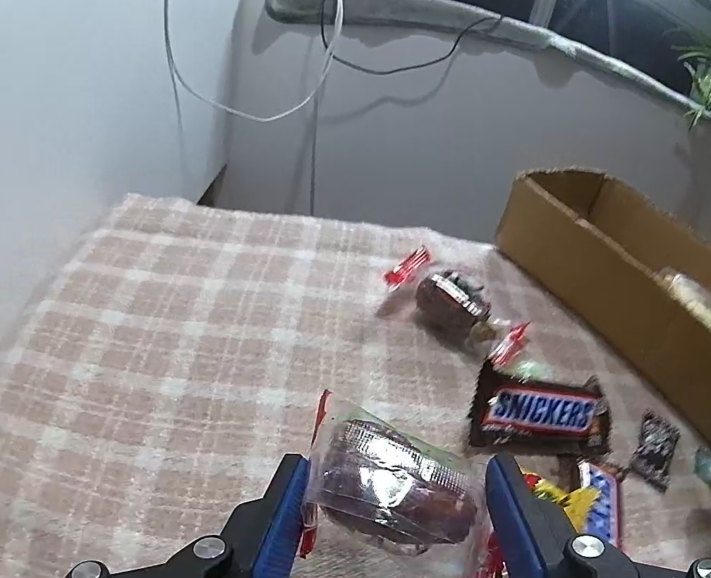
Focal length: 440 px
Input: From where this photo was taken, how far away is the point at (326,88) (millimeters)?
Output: Estimated at 631mm.
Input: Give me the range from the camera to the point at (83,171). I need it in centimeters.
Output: 27.3cm.
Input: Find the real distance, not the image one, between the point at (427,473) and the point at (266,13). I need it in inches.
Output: They're about 25.7in apart.
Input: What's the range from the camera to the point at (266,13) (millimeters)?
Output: Roughly 540mm.
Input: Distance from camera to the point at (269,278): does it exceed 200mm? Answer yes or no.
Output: yes
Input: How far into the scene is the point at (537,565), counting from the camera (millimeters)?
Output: The point at (537,565) sits about 63mm away.
